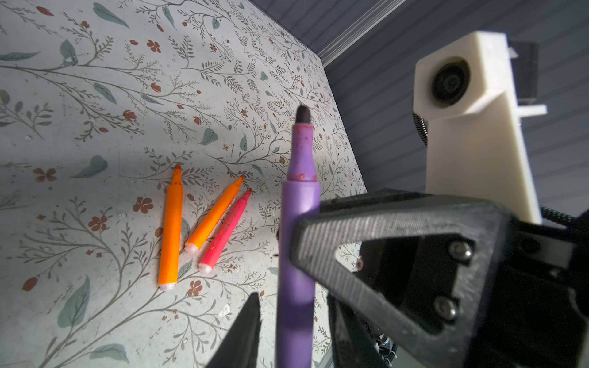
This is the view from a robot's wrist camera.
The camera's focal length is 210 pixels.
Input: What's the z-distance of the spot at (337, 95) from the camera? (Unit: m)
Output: 0.822 m
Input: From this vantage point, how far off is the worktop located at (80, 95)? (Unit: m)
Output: 0.195 m
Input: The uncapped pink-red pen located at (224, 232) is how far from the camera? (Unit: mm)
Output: 250 mm
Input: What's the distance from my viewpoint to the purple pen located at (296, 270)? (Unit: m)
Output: 0.075 m
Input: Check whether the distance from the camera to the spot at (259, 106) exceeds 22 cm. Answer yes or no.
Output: yes
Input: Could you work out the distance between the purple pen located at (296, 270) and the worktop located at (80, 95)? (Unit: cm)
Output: 25.9 cm
